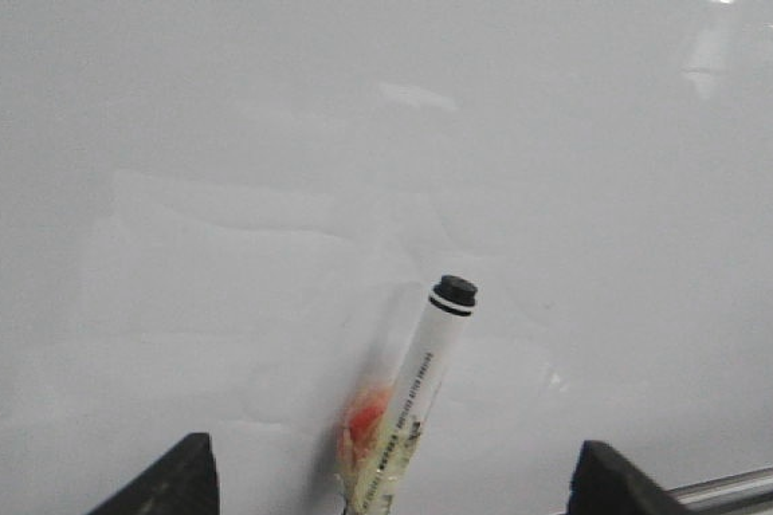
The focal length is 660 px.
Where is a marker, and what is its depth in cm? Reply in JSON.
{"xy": [450, 305], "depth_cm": 20.6}
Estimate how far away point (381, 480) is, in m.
0.23
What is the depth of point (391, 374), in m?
0.24
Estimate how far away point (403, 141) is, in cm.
19.9
